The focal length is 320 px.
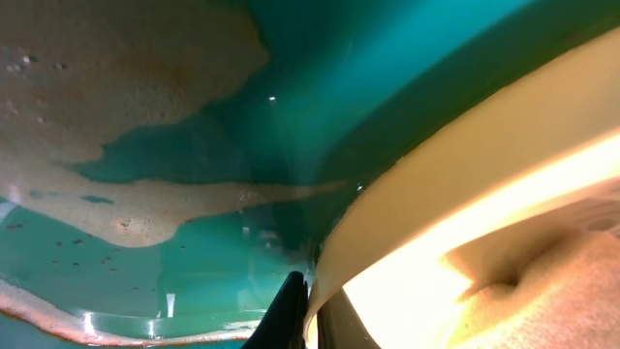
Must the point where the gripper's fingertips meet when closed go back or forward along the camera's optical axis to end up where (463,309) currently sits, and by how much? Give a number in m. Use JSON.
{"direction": "forward", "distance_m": 0.038}

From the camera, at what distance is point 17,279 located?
8.6 cm

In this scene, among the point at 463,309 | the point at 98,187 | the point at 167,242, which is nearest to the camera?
the point at 98,187

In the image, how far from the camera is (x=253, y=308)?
0.128 m

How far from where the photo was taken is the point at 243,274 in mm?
104

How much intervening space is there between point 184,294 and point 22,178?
2.60 inches

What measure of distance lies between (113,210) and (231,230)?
0.027m

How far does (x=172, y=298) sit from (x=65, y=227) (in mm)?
51

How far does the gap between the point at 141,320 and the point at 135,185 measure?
0.286ft

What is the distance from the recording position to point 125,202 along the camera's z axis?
0.067 meters

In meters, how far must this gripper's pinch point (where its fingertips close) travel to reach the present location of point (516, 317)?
0.083

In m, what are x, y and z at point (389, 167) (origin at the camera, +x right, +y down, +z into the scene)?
(0.019, -0.002, 0.075)

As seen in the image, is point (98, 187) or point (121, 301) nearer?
point (98, 187)

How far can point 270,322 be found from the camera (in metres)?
0.063

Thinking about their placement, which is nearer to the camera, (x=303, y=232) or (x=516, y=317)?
(x=303, y=232)

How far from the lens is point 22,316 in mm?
105

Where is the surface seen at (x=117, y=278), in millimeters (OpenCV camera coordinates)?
(-58, 31, 93)

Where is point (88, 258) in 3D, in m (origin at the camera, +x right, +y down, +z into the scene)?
(-0.059, 0.022, 0.082)

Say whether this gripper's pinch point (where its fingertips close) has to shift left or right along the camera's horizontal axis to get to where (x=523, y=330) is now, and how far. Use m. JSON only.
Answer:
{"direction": "right", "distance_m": 0.080}

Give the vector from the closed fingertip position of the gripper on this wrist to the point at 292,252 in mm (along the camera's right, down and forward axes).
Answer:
(-5, -10, 2)

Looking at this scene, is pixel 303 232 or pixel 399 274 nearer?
pixel 303 232

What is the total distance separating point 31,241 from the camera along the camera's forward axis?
0.239 feet

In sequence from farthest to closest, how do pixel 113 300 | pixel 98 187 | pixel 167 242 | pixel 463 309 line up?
pixel 463 309 → pixel 113 300 → pixel 167 242 → pixel 98 187

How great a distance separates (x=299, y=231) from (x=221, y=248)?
0.023 metres

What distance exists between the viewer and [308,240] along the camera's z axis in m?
0.093

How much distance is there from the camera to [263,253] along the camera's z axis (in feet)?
0.311

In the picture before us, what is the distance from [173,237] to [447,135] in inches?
2.79
